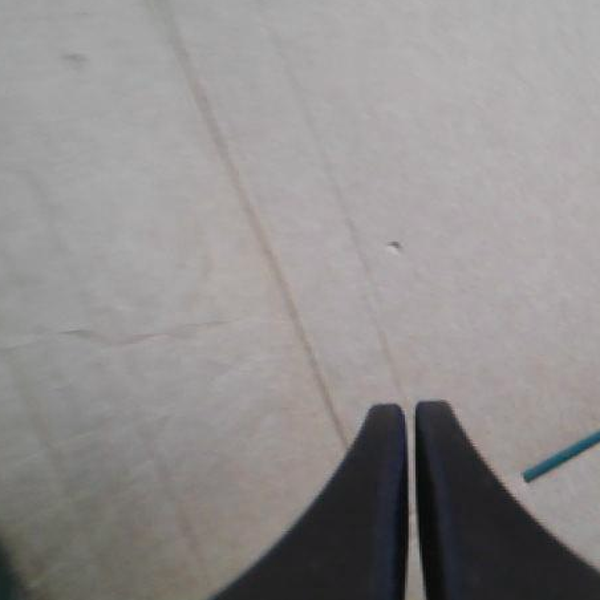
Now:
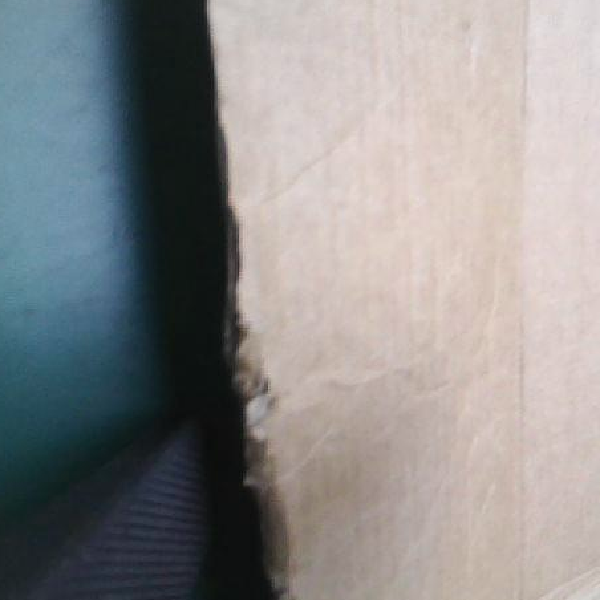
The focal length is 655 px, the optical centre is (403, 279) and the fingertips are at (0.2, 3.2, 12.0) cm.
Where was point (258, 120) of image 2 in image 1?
out of view
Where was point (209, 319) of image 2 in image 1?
out of view
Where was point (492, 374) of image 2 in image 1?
[232, 323]
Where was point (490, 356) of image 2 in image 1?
[223, 308]
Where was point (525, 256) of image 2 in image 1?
[255, 217]
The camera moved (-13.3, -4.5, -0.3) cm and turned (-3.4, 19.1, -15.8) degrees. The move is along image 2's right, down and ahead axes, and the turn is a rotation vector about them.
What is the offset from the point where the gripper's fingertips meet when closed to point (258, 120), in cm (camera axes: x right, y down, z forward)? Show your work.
Same point in image 1: out of view, so can't triangulate
Estimated depth ≈ 12.3 cm
Right of the camera = (x - centre x) * depth / focal length = (258 - 403) * 12.3 / 655 = -2.7 cm
Down from the camera = (y - centre y) * depth / focal length = (120 - 279) * 12.3 / 655 = -3.0 cm
Offset = (right, down, depth) - fingertips = (-2.7, -3.0, 12.3) - (0.2, 3.2, 12.0) = (-2.9, -6.2, 0.3) cm
Between the fingers? no
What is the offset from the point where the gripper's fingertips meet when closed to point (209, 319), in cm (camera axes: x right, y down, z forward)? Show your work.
Same point in image 1: out of view, so can't triangulate
Estimated depth ≈ 12.5 cm
Right of the camera = (x - centre x) * depth / focal length = (209 - 403) * 12.5 / 655 = -3.7 cm
Down from the camera = (y - centre y) * depth / focal length = (319 - 279) * 12.5 / 655 = 0.8 cm
Offset = (right, down, depth) - fingertips = (-3.7, 0.8, 12.5) - (0.2, 3.2, 12.0) = (-3.9, -2.4, 0.5) cm
Between the fingers? no
